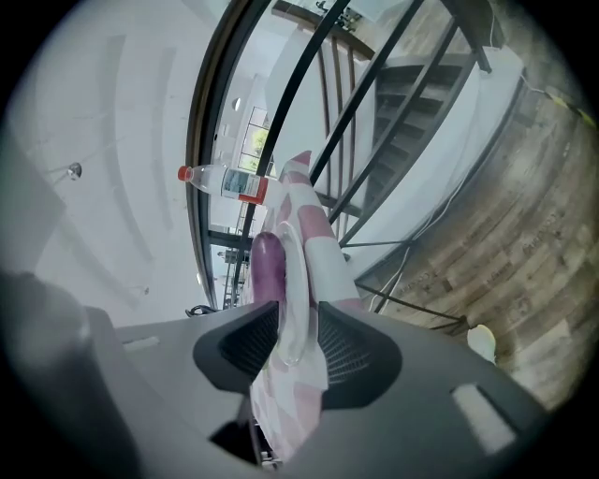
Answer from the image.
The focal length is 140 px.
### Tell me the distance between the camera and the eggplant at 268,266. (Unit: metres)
About 0.176 metres.

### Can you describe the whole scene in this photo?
A gripper with dark ridged fingers faces a surface covered by a pink and white checked cloth, with a white plate, a purple eggplant and a bottle on it. The view is turned on its side, and behind the cloth there are dark railings, a staircase and a wood-look floor. White areas of the room fill much of the left side.

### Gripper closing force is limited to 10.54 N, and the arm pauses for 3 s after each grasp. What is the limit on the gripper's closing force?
The gripper's closing force is limited to 10.54 N.

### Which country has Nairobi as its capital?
Kenya

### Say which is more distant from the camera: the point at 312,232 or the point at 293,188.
The point at 293,188.

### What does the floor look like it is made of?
Wood or wood-look planks

